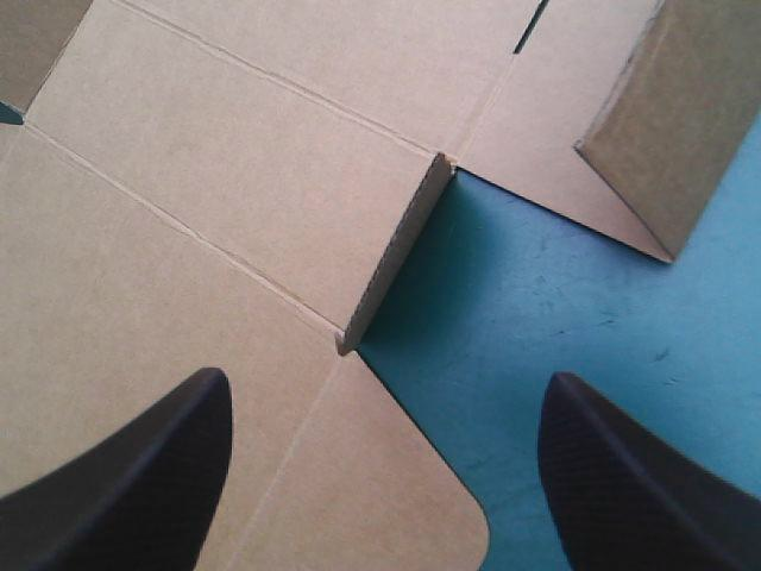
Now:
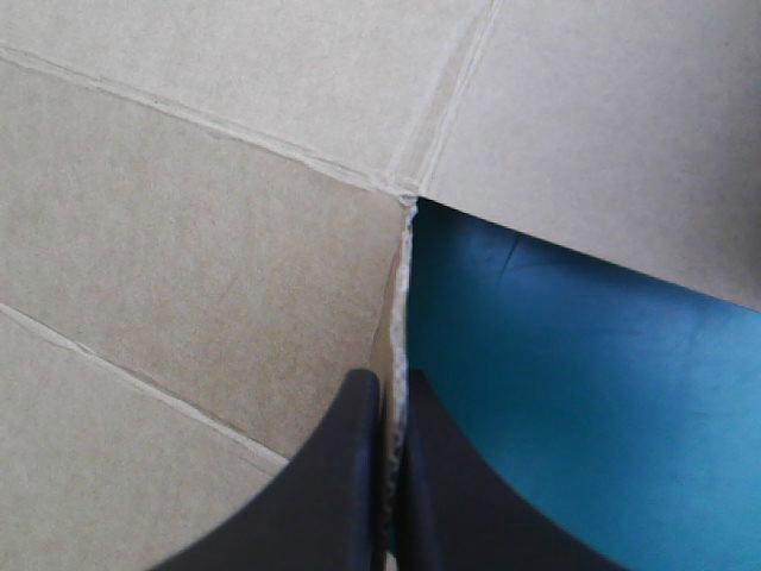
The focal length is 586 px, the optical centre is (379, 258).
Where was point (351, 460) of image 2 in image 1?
on the gripper
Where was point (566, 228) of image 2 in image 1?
[526, 72]
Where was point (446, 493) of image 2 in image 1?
on the gripper
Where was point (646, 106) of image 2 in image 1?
out of view
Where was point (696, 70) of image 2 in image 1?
out of view
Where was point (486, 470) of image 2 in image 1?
on the gripper
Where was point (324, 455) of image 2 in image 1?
on the gripper
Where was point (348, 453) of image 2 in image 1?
on the gripper
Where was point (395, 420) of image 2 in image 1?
on the gripper
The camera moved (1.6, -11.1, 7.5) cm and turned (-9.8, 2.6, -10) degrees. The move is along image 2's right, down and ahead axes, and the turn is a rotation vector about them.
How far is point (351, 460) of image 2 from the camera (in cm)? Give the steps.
In image 1: it moves with the camera, so can't triangulate
Depth ≈ 8.4 cm
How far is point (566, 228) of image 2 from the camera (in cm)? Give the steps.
In image 1: (526, 72)
Lens distortion: small
Without the rotation = (526, 72) rotated by (9.8, -2.6, 10) degrees = (548, -14)
Parallax in y = -14 - 228 = -242 px
Pixels from centre = -14 - 258 = -272 px
Depth = (focal length × move down - pixels from centre × move ahead) / parallax = (586 × (-11.1) - (-272) × 7.5) / (-242) = (-6504.6 - (-2040)) / (-242) = -4464.6 / (-242) = 18.4 cm
